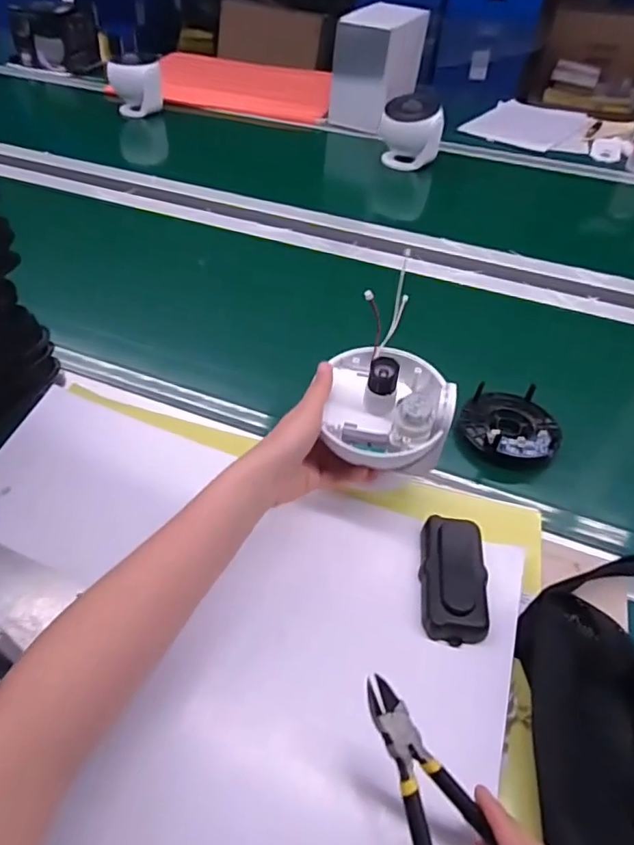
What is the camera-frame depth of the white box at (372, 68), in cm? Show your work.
Opposite edges: (386, 2), (361, 133)
Physical span parallel to the image plane: about 29.8 cm
Span in the image = sqrt((386 - 361)^2 + (133 - 2)^2) = 133 px
Focal length: about 540 px
Depth = focal length * physical span / span in the image = 540 * 29.8 / 133 = 121.0 cm
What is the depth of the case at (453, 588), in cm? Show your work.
Opposite edges: (449, 517), (454, 647)
Physical span parallel to the image plane: about 10.8 cm
Span in the image = sqrt((454 - 449)^2 + (647 - 517)^2) = 130 px
Depth = focal length * physical span / span in the image = 540 * 10.8 / 130 = 44.9 cm
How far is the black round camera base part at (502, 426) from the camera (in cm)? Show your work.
Opposite edges: (456, 429), (561, 429)
Physical span parallel to the image plane: about 11.3 cm
Span in the image = 561 - 456 = 105 px
Depth = focal length * physical span / span in the image = 540 * 11.3 / 105 = 58.1 cm
